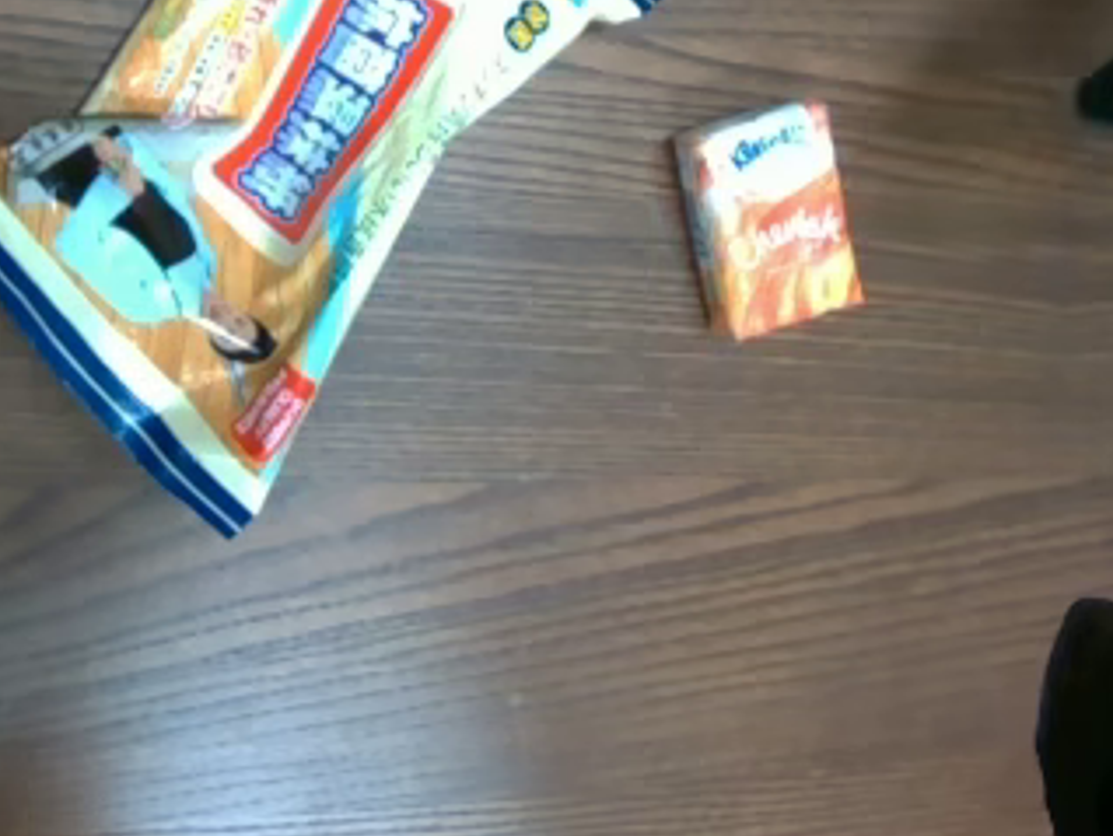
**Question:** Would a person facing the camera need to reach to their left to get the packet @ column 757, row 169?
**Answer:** Yes.

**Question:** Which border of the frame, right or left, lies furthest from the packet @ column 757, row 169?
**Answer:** Left.

